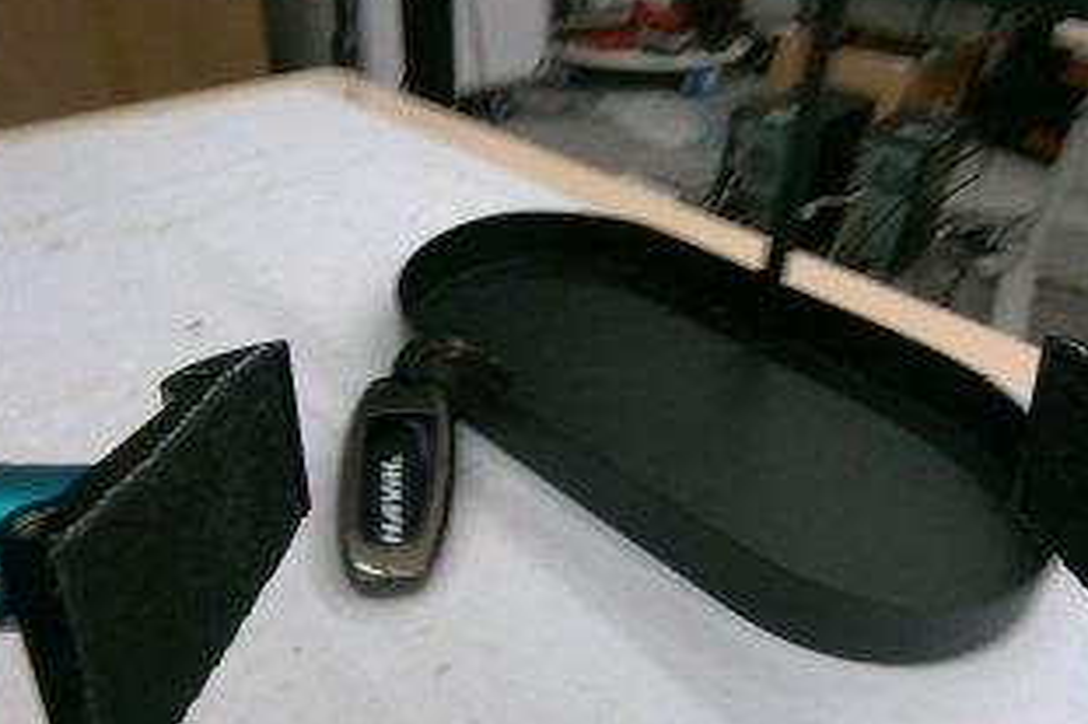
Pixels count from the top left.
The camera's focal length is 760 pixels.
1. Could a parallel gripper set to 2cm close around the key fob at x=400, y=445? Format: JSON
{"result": false}
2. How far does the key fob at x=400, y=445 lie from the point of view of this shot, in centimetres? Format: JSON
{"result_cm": 27.9}
